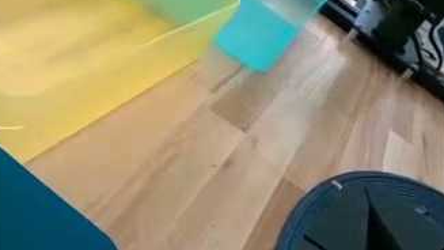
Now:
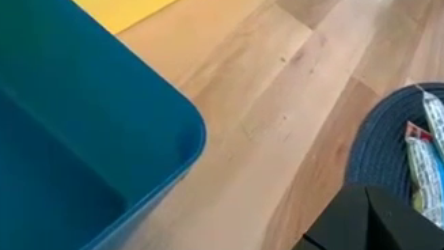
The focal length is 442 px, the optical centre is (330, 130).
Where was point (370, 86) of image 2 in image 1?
[300, 186]
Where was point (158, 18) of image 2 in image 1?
[88, 132]
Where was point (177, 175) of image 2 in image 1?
out of view
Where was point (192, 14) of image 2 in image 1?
[123, 126]
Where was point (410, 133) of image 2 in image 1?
hidden
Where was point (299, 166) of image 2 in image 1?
out of view
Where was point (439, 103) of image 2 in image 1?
hidden
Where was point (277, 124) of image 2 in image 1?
[205, 233]
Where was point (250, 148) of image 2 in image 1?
out of view
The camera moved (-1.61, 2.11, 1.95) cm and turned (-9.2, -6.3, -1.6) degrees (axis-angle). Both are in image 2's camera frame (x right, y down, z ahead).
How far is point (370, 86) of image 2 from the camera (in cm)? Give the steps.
Match in image 1: (300, 186)
Lens distortion: small
Without the rotation = (300, 186) rotated by (9.2, 6.3, 1.6) degrees = (348, 114)
Shift in y = 114 − 86 = 28 px
Pixels from centre = 114 − 130 = -16 px
Depth = (focal length × move down − pixels from centre × move ahead) / shift = (442 × 2.11 − (-16) × 1.95) / 28 = (932.62 − (-31.2)) / 28 = 963.82 / 28 = 34.4 cm
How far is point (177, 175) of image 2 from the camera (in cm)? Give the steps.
Match in image 1: out of view, so can't triangulate
Estimated depth ≈ 13.7 cm
